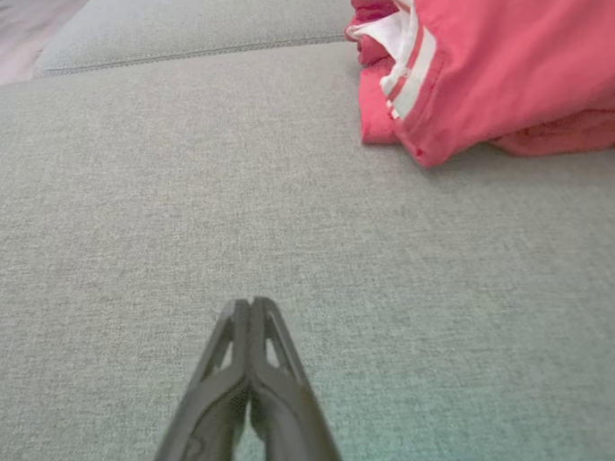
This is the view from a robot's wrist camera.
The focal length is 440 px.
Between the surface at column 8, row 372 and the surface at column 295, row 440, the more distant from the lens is the surface at column 8, row 372.
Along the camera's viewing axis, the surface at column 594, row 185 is 0.220 m out.
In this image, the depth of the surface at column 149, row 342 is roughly 0.147 m.
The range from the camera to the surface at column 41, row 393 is 0.132 m.
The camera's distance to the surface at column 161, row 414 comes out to 0.130 m.
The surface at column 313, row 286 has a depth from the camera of 0.168 m.
